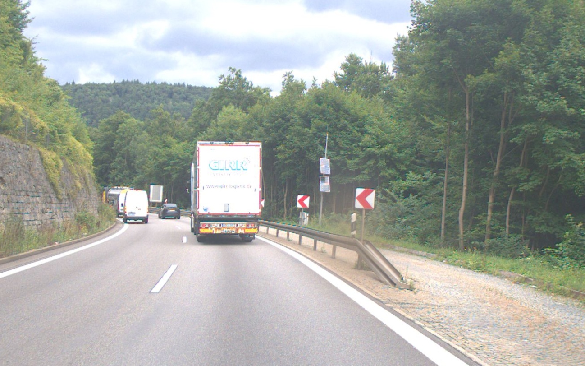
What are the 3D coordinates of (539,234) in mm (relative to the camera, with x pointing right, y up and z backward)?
(11164, -2238, -33127)

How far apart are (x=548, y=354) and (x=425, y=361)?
1981 millimetres

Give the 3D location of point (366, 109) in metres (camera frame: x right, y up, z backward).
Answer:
(7.12, 6.72, -70.58)

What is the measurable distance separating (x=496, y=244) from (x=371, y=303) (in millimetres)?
21473

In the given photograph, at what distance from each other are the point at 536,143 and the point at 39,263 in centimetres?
2132

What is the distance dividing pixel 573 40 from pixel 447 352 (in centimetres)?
2652

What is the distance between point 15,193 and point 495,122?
23947 mm

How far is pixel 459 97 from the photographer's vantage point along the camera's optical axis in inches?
1624

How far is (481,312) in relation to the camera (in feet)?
40.5

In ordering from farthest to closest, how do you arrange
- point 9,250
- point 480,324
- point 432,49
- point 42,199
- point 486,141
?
point 486,141 > point 432,49 > point 42,199 > point 9,250 > point 480,324

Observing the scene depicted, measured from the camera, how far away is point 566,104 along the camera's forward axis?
28.7m

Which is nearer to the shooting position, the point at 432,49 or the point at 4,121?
the point at 4,121

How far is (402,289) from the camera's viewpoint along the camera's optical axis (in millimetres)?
14405

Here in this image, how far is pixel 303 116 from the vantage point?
71647 millimetres

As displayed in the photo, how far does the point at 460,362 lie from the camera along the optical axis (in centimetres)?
730

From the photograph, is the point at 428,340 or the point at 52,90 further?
the point at 52,90

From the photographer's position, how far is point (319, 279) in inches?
621

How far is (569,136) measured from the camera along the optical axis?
29.7 metres

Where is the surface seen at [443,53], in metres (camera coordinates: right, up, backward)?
(7.07, 5.78, -34.48)

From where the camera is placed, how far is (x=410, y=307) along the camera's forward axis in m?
11.6

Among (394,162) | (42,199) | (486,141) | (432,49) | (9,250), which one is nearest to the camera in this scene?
(9,250)

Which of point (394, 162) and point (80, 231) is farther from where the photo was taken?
point (394, 162)

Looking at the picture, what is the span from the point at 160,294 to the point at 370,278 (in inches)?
209
